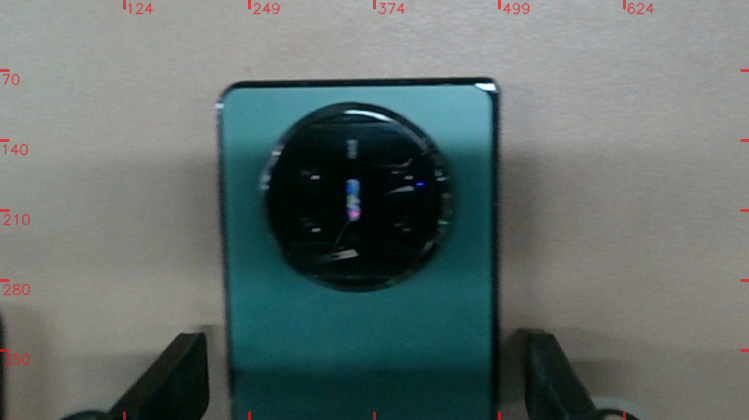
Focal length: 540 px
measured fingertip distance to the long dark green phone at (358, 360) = 2.9 cm
